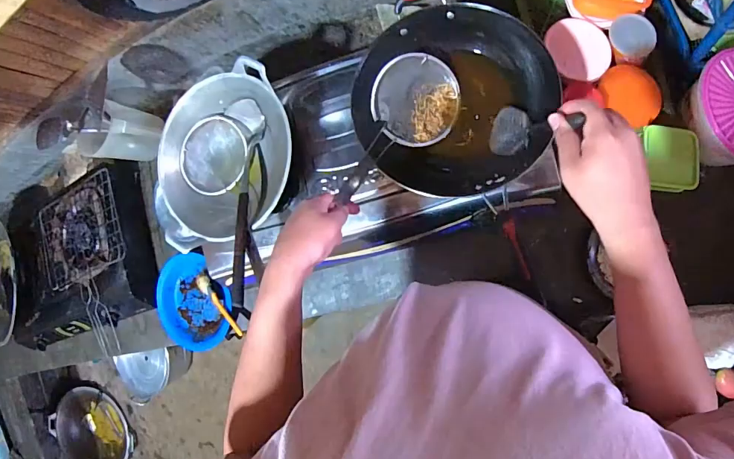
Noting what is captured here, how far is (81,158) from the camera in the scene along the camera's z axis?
1032 mm

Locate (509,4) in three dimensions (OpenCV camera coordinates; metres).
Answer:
(0.278, -0.482, 0.847)

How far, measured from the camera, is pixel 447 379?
1.061 ft

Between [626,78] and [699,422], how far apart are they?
63.4cm

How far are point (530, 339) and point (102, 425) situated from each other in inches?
85.96

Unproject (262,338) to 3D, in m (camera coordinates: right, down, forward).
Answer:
(-0.123, 0.121, 0.505)

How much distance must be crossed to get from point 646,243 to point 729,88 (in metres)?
0.472

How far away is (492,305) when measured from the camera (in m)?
0.423

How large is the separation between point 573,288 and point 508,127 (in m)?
0.358

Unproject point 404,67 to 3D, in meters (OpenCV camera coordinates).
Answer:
(0.053, -0.263, 0.708)

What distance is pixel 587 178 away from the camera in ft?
1.263

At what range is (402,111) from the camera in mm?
715

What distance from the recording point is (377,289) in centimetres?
93.3

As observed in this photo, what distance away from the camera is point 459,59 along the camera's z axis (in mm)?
726

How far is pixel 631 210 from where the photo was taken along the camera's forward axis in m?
0.365

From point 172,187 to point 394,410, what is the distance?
69.2cm

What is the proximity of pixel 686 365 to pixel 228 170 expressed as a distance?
0.781m

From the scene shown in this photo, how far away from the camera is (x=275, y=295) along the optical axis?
0.514 m
